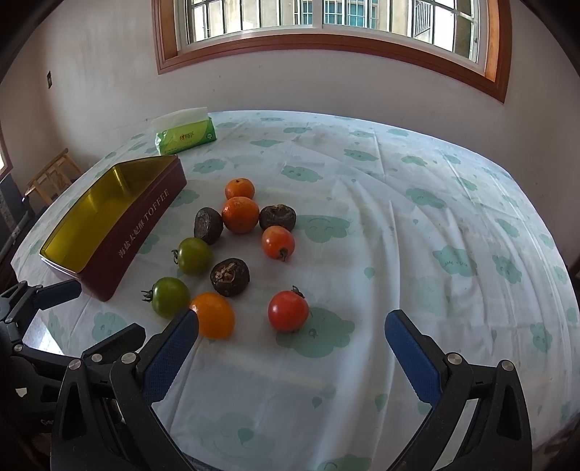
Input: Depth of point (210, 68) from the viewer?
Output: 69.3 centimeters
Input: Tell me how far it is between point (310, 320) and point (175, 389).
Output: 12.8 centimeters
Input: What's the distance to point (250, 90) from the camera position?
Output: 74.5 centimeters
Input: Point (467, 262): less than 10 centimeters from camera? Write 1 for yes and 0 for no.
Output: 0
